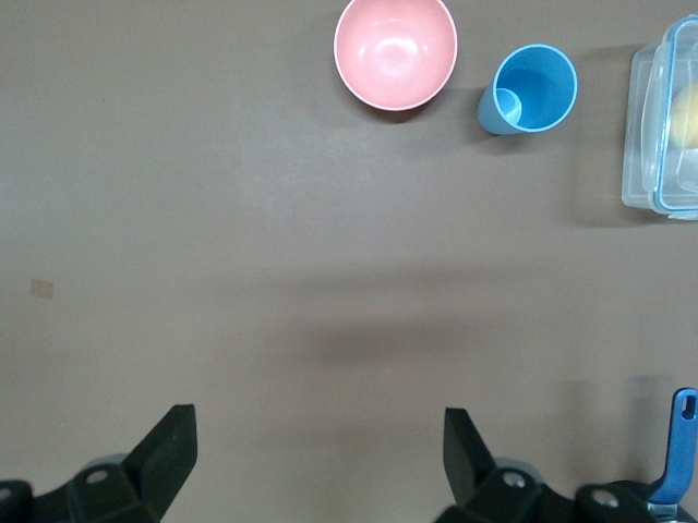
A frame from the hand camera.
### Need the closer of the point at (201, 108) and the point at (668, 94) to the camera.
point at (668, 94)

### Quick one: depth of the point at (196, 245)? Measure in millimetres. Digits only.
547

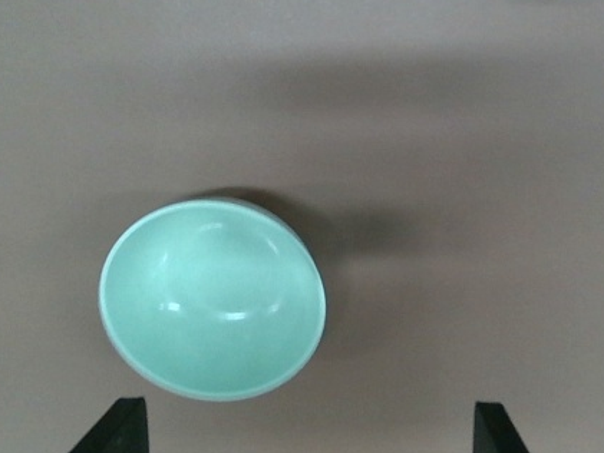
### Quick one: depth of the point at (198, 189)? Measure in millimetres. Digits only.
374

